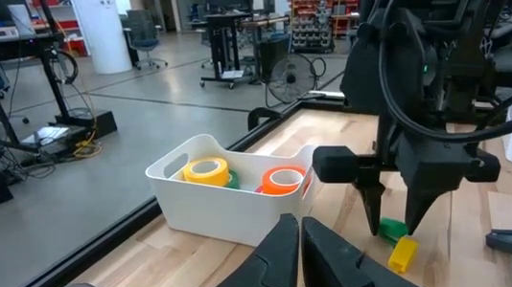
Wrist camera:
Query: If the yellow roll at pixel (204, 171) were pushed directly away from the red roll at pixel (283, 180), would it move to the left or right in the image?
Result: left
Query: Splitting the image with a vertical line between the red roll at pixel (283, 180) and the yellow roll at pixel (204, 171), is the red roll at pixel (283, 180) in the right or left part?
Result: right
